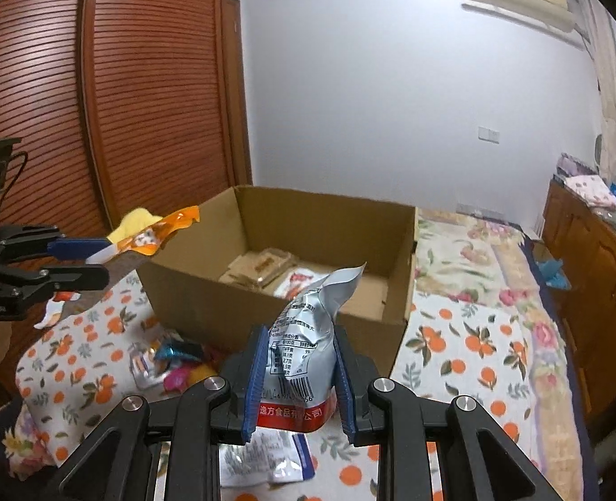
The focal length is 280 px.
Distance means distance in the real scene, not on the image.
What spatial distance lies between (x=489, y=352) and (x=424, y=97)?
190.3 cm

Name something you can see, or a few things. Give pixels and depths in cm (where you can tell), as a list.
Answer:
- silver-blue packet (269, 460): 18.1 cm
- orange-print tablecloth (461, 358): 28.3 cm
- silver snack bag (309, 335): 10.7 cm
- white-red packet (300, 284)

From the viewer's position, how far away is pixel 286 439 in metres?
0.207

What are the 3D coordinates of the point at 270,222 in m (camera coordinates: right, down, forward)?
(-0.065, -0.047, 0.468)

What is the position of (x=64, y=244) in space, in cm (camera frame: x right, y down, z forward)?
(-19.4, -0.7, 15.5)

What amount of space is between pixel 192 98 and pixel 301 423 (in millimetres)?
1253

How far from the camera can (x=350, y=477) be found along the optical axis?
0.178 meters

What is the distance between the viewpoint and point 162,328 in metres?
0.338

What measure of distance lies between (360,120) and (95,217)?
1.831m

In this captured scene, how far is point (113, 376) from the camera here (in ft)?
0.837

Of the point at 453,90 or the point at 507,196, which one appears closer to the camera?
the point at 453,90

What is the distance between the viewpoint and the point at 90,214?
2.339 ft

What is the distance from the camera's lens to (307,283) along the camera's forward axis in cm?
40.3

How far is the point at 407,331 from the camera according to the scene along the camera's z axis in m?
0.330

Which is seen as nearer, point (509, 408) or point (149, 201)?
point (509, 408)

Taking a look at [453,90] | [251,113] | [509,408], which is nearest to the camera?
[509,408]

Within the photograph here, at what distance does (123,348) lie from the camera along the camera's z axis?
29.7 centimetres

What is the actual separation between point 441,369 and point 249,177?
2.285 metres
